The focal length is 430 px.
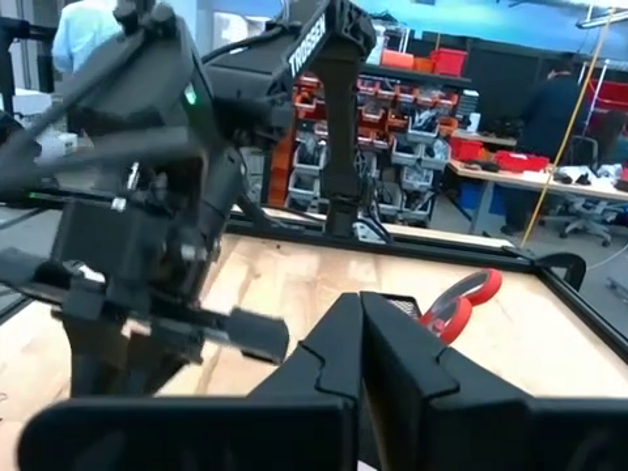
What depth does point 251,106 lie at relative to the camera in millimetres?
277

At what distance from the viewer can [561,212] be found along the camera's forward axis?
3588mm

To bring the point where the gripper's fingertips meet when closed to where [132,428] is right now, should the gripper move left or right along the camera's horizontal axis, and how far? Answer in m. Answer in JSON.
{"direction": "left", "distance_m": 0.026}

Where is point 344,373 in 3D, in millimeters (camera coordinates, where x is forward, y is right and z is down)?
(64, 5, 21)

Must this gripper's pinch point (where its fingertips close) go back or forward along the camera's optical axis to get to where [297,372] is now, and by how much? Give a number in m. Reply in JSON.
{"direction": "back", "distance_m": 0.044}

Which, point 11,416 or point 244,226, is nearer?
point 11,416

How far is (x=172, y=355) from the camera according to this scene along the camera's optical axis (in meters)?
0.234

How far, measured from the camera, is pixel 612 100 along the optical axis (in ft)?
12.208

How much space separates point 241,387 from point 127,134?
26.5cm

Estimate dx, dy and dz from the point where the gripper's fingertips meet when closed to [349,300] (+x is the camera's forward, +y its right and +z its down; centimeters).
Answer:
(-1.1, -0.3, -0.4)

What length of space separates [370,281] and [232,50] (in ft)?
1.346

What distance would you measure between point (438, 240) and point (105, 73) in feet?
2.302

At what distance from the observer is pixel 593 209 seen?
3.517 metres

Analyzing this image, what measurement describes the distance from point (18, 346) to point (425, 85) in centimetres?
209.2

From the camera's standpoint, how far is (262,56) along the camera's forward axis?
1.049 feet

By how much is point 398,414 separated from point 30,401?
1.267 feet

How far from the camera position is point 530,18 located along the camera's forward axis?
4.281m

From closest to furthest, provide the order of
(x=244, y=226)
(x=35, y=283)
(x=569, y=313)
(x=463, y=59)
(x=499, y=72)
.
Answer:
(x=35, y=283) → (x=569, y=313) → (x=244, y=226) → (x=463, y=59) → (x=499, y=72)

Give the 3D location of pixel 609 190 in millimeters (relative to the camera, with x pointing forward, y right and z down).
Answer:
(2168, 1523, -233)

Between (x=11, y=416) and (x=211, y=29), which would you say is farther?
(x=211, y=29)

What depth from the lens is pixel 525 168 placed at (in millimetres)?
2337

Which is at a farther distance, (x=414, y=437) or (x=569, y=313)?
(x=569, y=313)

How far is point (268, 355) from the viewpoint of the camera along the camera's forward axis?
0.226 metres

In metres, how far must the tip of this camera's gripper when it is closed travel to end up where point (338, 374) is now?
0.046

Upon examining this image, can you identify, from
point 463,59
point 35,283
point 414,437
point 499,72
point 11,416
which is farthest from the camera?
point 499,72

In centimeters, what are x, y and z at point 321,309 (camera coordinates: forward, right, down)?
(55.0, 0.9, 9.6)

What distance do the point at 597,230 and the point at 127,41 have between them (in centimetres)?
410.1
